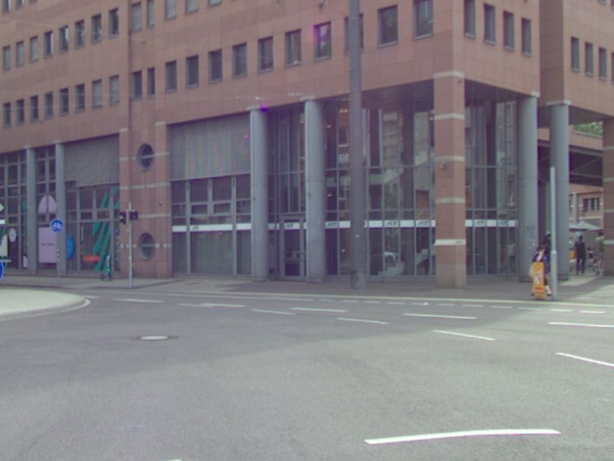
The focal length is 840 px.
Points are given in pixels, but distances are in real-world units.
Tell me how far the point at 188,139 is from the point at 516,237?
1387 centimetres

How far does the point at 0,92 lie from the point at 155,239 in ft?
51.2

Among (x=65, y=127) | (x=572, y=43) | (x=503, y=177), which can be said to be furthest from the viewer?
(x=65, y=127)

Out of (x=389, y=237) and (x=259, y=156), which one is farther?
(x=389, y=237)

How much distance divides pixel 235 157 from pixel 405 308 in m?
14.1

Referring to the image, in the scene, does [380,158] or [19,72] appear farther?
[19,72]

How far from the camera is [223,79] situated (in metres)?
35.1

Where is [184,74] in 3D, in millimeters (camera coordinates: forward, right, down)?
(36665, -5399, -6616)

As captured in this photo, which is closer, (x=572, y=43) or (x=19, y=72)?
(x=572, y=43)

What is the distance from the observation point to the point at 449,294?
92.3 feet

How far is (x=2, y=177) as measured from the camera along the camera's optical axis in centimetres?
4903

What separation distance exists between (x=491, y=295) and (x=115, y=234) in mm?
18966

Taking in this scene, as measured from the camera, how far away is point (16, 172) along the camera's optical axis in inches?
1964

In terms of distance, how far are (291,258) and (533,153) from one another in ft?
31.8

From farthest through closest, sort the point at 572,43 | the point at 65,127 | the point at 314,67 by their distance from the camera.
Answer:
the point at 65,127 → the point at 572,43 → the point at 314,67

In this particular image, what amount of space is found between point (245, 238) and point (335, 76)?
769 cm

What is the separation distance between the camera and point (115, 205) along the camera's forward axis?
4001 cm

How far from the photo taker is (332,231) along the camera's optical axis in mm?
33388

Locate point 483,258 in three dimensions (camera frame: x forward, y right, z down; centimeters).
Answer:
(3776, 727, 113)

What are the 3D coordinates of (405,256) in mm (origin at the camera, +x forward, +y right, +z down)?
(34625, 3732, 1008)

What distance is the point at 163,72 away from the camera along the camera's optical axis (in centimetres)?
3753

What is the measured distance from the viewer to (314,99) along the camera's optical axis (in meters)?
32.2

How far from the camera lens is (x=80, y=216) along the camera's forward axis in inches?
1653
